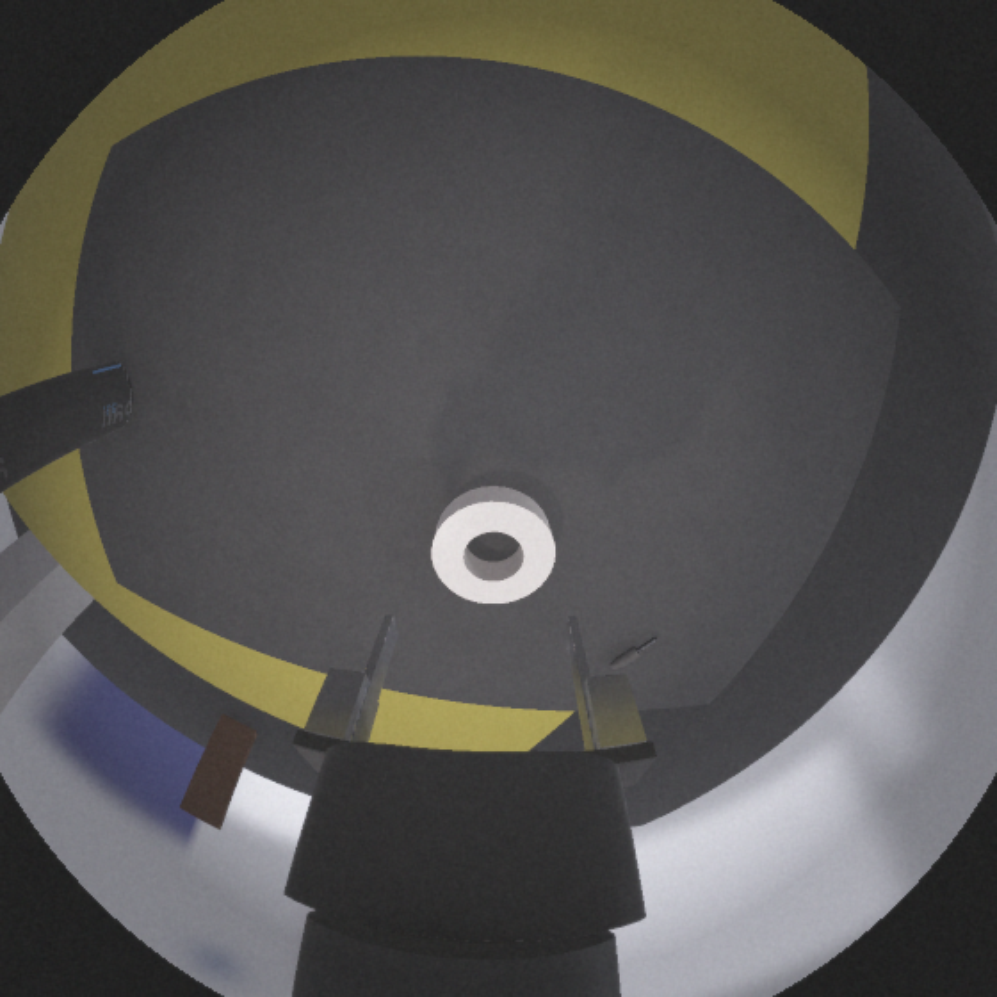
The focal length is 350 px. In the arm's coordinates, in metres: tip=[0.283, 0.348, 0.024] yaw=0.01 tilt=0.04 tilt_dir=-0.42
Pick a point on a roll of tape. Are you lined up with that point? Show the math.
Roll of tape: at (494, 517)
Where the gripper would land: (482, 538)
Error right in the picture ≈ 0.007 m
Error up in the picture ≈ 0.024 m
Picture right, in the arm's axes = (cos(yaw), sin(yaw)) = (cos(0.01), sin(0.01)) = (1.000, 0.010)
Picture up, in the arm's axes = (-sin(yaw), cos(yaw)) = (-0.010, 1.000)
Move = error right × picture right + error up × picture up = 0.007 × (1.000, 0.010) + 0.024 × (-0.010, 1.000) = (0.007, 0.024) m
Goal = tip + move = (0.283, 0.348) + (0.007, 0.024) = (0.290, 0.372) m
Distance to move = √(0.007² + 0.024²) = 0.025 m
Lined up (within 0.02 m)? 0.025 ≥ 0.02, so no
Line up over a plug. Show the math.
Plug: at (631, 654)
Where the gripper would land: (482, 538)
Error right in the picture ≈ 0.109 m
Error up in the picture ≈ -0.106 m
Picture right, in the arm's axes = (cos(yaw), sin(yaw)) = (cos(0.01), sin(0.01)) = (1.000, 0.010)
Picture up, in the arm's axes = (-sin(yaw), cos(yaw)) = (-0.010, 1.000)
Move = error right × picture right + error up × picture up = 0.109 × (1.000, 0.010) + (-0.106) × (-0.010, 1.000) = (0.110, -0.105) m
Goal = tip + move = (0.283, 0.348) + (0.110, -0.105) = (0.393, 0.243) m
Distance to move = √(0.110² + (-0.105)²) = 0.152 m
Lined up before the move (within 0.02 m)? 0.152 ≥ 0.02, so no
